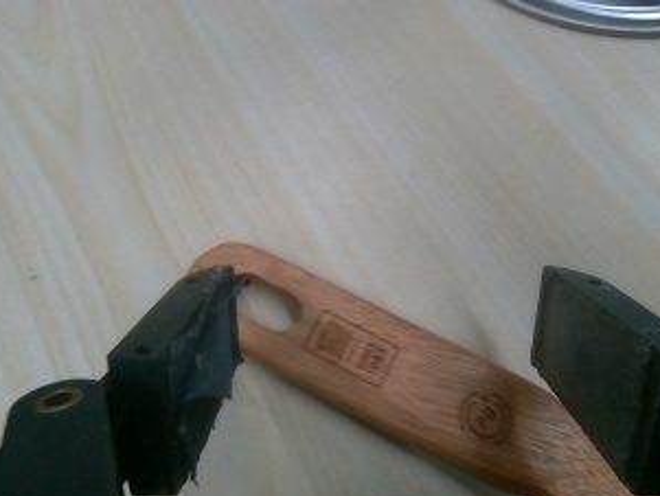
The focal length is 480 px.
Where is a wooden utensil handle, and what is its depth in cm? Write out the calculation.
Location: (411, 382)
Edges: (417, 443), (463, 349)
Size in pixels = √((463 - 417)² + (443 - 349)²) = 105 px
True size ≈ 2.4 cm
Depth = focal length · true size / size in pixels = 480 · 2.4 / 105 = 11.0 cm
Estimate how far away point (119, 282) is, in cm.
12.5
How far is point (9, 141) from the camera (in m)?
0.14
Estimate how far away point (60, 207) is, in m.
0.13
